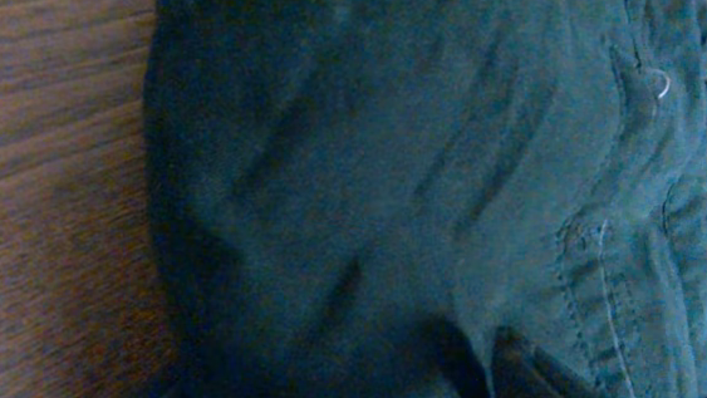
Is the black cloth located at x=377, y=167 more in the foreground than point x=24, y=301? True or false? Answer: False.
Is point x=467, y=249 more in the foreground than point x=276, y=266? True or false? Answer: False.
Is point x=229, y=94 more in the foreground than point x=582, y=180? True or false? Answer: True.
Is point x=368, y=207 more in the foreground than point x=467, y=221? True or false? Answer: True.
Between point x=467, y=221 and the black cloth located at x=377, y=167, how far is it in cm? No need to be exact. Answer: Around 4 cm.
